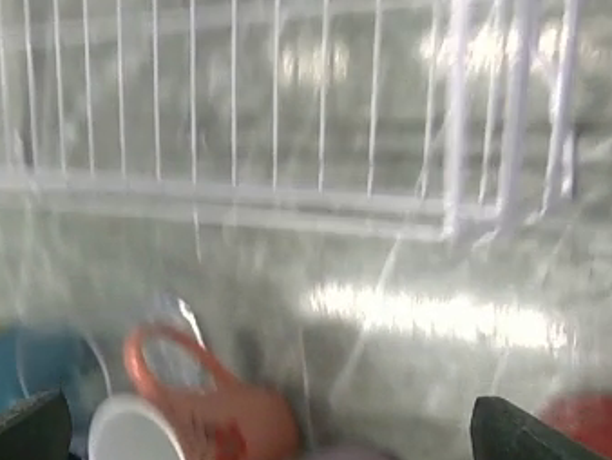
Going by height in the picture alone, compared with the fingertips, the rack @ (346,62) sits higher.
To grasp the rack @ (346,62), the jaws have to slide right.
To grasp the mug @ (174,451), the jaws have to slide left.
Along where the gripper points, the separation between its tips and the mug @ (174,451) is 4 in.
